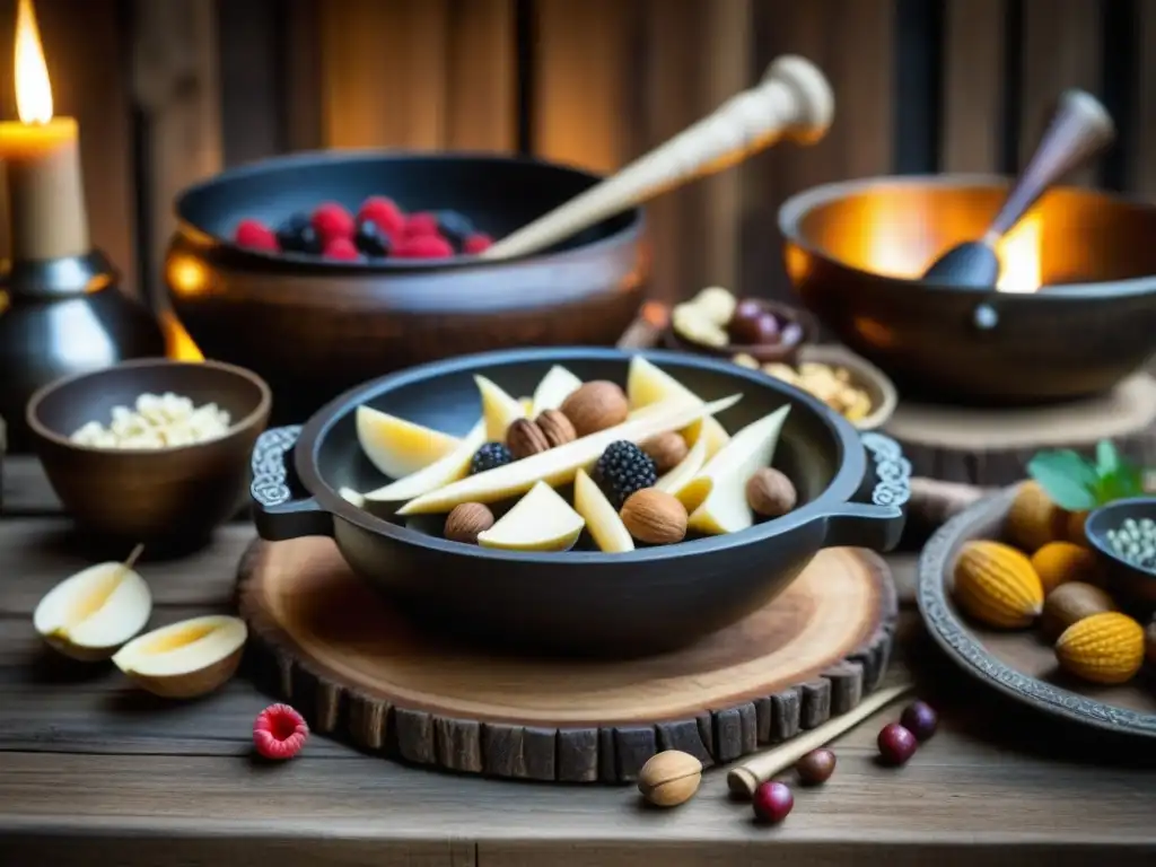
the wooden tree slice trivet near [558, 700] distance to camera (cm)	109.4
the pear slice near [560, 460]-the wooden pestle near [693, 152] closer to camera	pear slice
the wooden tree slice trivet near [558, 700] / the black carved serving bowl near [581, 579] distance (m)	0.072
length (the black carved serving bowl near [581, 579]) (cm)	29.6
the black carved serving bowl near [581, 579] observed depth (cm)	105.3
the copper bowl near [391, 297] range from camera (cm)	131.6
